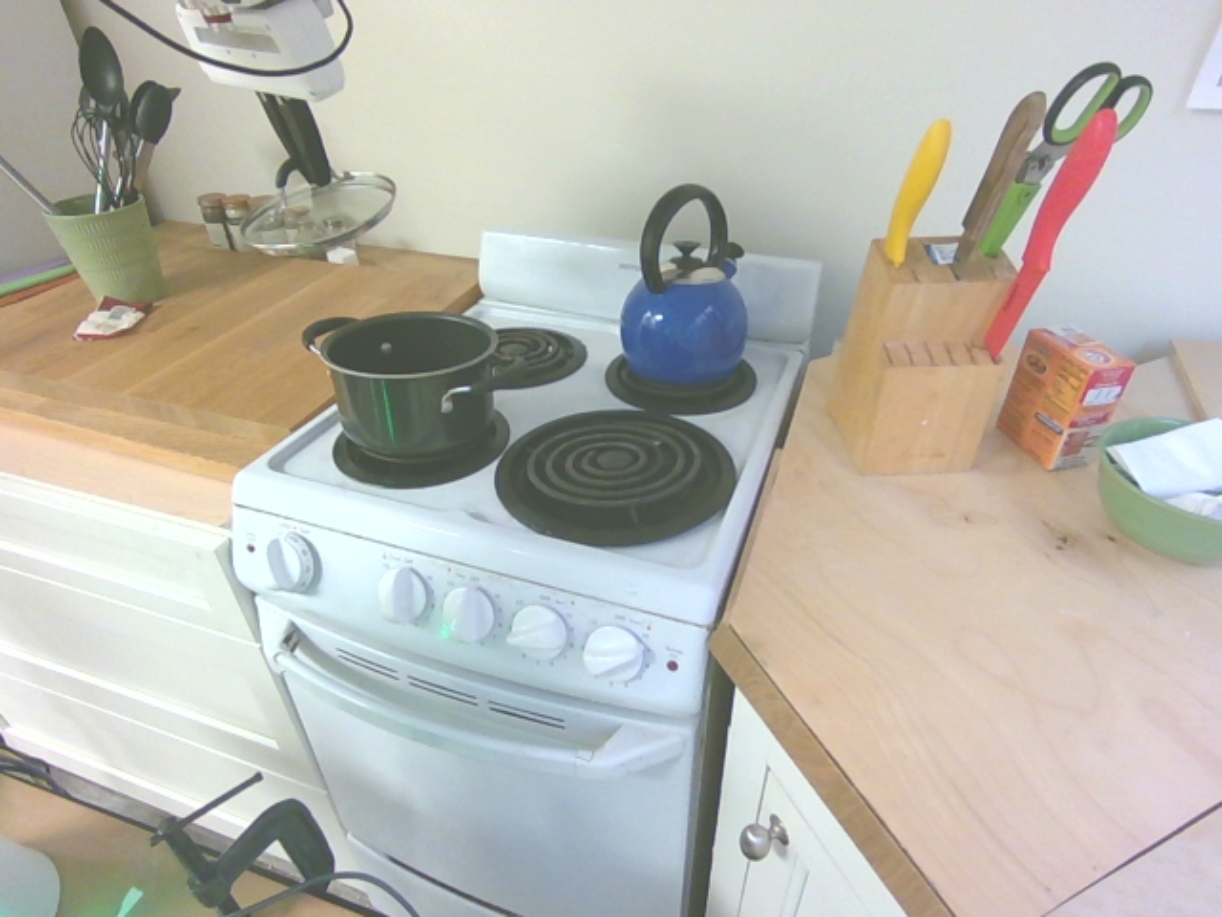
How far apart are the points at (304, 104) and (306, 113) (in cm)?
0.9
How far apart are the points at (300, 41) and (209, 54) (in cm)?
16.4
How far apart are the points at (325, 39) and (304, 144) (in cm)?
12.5
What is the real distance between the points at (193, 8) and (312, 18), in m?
0.103
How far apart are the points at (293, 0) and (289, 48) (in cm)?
4.2
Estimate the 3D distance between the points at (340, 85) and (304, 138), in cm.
9.8
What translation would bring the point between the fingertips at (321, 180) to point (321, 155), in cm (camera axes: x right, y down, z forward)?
0.8, -1.7, -2.2
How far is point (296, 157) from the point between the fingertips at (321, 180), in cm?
3.2
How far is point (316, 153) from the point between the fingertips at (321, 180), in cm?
3.3
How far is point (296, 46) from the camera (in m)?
0.626
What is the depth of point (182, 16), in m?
0.707
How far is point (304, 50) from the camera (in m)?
0.631
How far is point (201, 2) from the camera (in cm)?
62.7
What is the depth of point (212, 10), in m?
0.628
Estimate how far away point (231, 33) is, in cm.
67.5
